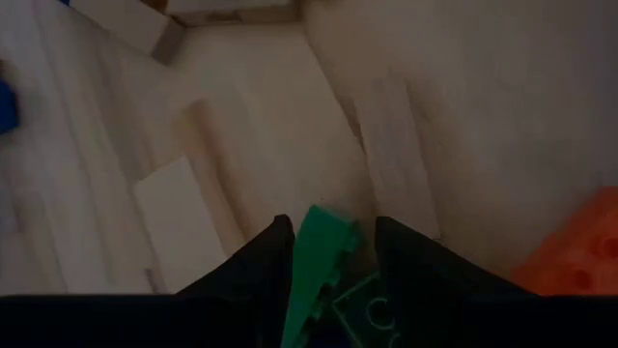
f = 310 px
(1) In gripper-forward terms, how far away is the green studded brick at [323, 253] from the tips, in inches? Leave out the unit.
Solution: 0.7
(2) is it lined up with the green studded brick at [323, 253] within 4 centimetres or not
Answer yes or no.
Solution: Yes
